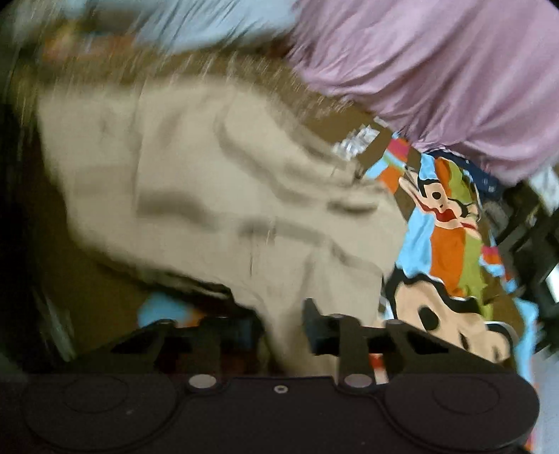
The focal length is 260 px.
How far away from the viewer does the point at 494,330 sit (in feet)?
0.96

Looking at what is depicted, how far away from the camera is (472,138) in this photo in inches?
42.27

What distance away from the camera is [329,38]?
3.530 ft

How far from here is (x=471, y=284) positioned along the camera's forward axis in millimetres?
393

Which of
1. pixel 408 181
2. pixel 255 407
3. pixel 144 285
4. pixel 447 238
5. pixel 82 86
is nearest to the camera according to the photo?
pixel 255 407

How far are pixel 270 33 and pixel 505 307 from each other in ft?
3.90

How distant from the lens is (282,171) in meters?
0.36

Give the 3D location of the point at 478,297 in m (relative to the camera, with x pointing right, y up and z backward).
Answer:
(0.352, -0.119, -0.359)

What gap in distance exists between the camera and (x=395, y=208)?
473mm

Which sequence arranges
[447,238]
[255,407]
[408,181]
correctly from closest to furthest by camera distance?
1. [255,407]
2. [447,238]
3. [408,181]

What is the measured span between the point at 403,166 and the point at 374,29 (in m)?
0.70

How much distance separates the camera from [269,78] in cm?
83.7

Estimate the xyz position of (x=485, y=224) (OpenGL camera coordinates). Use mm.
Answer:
(645, 19, -647)

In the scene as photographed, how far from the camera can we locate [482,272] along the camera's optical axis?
462mm

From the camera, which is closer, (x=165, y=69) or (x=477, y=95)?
(x=165, y=69)

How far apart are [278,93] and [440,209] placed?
0.60 metres

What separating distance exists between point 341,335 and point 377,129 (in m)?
1.05

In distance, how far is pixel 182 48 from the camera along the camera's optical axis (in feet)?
2.39

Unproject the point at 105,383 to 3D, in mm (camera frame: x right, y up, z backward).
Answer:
(-42, -37, -45)

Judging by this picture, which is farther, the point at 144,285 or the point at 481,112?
the point at 481,112

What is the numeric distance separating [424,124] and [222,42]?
3.420 feet

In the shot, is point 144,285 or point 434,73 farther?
point 434,73

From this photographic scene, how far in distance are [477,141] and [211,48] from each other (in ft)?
4.40
